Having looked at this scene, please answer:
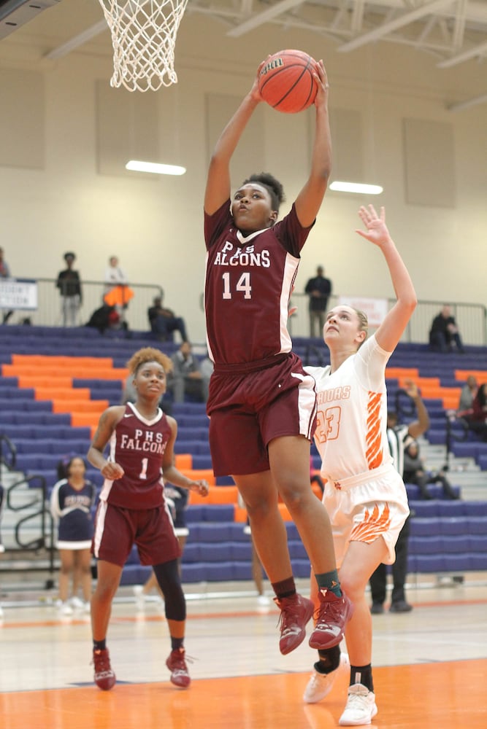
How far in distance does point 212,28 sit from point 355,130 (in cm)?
410

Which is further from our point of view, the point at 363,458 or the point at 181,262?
the point at 181,262

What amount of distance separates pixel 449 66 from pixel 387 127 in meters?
2.29

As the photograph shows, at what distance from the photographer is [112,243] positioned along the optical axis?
22469 millimetres

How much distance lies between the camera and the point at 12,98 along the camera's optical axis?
21.1m

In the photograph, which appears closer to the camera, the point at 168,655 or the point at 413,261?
the point at 168,655

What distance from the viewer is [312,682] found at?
537cm

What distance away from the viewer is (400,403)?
1880cm

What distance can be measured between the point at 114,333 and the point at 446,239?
389 inches

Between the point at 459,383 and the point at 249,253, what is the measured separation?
1740 centimetres

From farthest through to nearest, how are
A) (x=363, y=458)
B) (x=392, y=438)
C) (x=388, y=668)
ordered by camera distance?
(x=392, y=438) → (x=388, y=668) → (x=363, y=458)

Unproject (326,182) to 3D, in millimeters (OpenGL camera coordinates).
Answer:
(349, 764, -4422)

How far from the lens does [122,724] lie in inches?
190

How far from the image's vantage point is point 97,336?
19.8m

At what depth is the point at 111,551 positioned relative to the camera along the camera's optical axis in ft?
20.5

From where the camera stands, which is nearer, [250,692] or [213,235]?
[213,235]

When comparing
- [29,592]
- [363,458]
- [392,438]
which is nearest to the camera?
[363,458]

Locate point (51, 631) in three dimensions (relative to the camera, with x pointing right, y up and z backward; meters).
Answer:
(-1.70, -2.36, -9.32)

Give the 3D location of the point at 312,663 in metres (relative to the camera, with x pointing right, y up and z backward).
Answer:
(0.47, -2.05, -7.21)

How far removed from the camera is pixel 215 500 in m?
14.2

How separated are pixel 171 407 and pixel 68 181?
763cm

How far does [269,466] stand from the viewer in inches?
175

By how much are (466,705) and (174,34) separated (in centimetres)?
438
